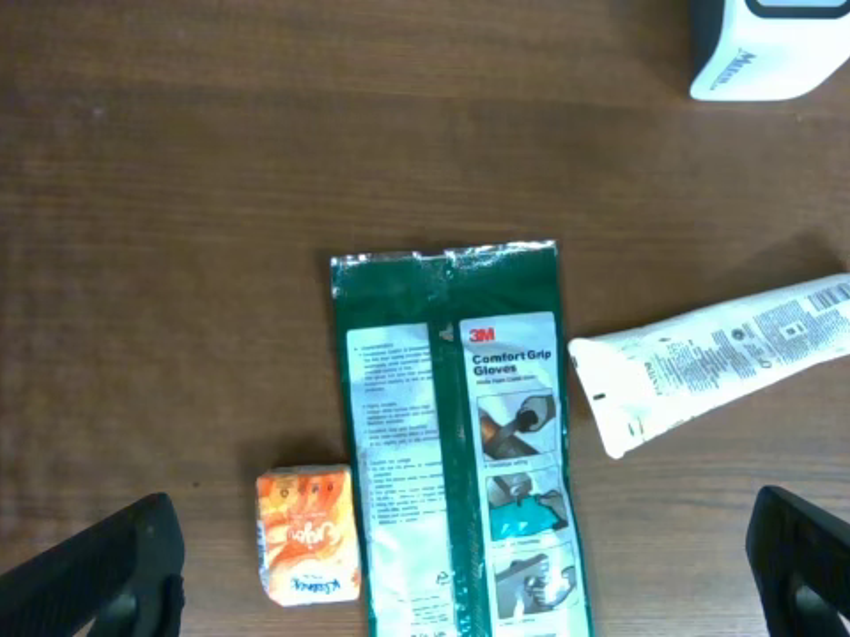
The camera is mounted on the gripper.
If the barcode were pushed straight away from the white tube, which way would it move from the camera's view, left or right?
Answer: Right
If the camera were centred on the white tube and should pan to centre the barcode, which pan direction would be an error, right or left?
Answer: Left
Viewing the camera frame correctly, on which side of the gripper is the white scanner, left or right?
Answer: Right
